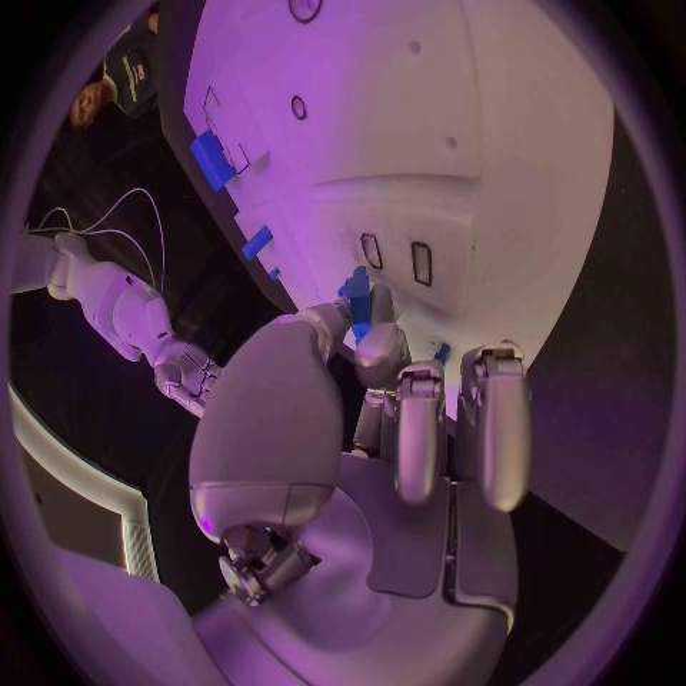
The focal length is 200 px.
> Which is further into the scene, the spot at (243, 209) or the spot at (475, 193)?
The spot at (243, 209).
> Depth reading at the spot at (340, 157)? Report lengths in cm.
8.8 cm.
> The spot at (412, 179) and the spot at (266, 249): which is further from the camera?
The spot at (266, 249).
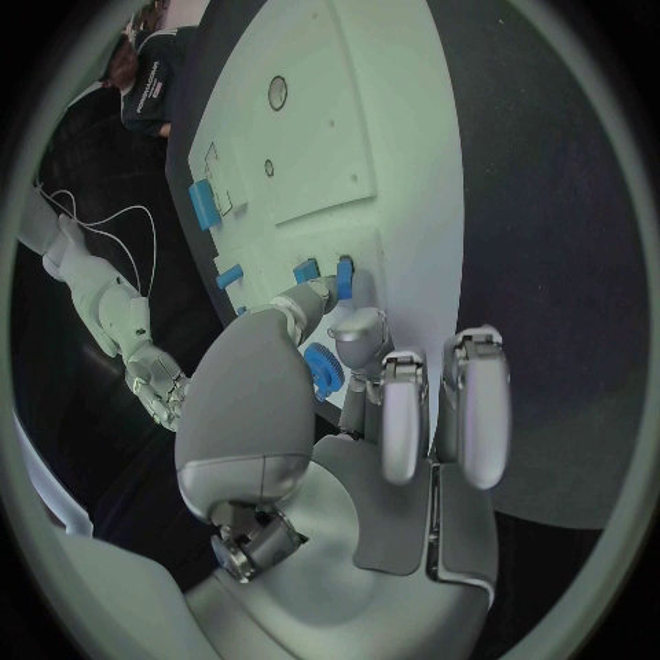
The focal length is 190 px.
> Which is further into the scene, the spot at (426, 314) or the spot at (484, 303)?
The spot at (426, 314).
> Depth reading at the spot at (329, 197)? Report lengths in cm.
11.5 cm.
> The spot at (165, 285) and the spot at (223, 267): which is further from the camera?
The spot at (165, 285).
